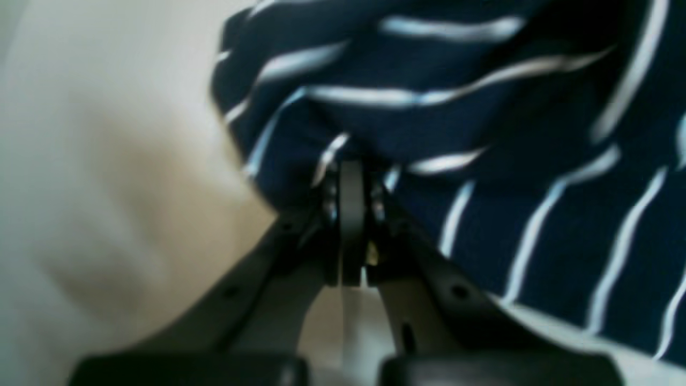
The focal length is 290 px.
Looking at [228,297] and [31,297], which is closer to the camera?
[228,297]

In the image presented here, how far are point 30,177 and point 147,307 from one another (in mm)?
107

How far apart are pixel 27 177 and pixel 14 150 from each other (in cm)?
2.0

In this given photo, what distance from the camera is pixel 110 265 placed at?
150 millimetres

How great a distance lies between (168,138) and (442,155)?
0.417 ft

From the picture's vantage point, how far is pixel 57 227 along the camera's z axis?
15.9 centimetres

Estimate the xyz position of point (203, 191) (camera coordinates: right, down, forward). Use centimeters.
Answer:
(-6.7, -0.2, 13.5)

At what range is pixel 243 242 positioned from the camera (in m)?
0.13

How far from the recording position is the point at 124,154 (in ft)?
0.48

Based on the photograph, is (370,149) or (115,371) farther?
(370,149)

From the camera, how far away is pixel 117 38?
0.467 feet

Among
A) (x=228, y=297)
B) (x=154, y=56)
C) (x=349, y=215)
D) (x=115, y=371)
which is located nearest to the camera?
(x=115, y=371)

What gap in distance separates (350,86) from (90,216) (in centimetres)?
15.2

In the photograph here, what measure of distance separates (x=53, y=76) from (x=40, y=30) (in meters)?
0.03

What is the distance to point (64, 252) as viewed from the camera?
0.521 feet

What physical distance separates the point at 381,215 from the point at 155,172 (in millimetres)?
118

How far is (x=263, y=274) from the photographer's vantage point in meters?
0.07

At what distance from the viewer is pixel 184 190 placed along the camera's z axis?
13.7 cm

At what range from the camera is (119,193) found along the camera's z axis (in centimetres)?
14.7

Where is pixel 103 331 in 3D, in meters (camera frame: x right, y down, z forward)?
(-0.131, 0.072, 0.153)

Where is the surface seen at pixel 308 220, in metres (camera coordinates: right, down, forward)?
(-0.012, 0.007, 0.088)

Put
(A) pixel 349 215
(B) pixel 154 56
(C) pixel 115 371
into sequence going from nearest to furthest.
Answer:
1. (C) pixel 115 371
2. (A) pixel 349 215
3. (B) pixel 154 56
